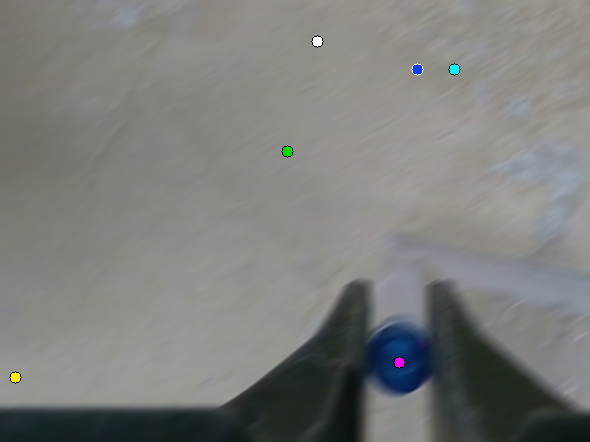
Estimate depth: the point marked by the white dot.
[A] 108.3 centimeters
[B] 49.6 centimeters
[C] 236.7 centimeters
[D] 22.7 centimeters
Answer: [D]
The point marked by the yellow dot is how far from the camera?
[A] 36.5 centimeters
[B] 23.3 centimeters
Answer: [B]
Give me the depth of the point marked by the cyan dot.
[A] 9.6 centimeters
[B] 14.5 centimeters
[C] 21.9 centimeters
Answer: [C]
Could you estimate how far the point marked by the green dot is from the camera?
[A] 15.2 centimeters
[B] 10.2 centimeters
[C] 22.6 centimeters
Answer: [C]
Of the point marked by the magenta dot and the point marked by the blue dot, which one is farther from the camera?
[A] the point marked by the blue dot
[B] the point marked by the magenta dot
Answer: [A]
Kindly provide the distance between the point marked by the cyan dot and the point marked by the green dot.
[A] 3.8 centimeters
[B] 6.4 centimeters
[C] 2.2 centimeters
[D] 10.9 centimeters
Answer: [B]
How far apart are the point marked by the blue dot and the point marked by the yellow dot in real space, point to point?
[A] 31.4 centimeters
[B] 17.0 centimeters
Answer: [B]
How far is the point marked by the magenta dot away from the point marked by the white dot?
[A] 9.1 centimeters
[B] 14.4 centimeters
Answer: [B]
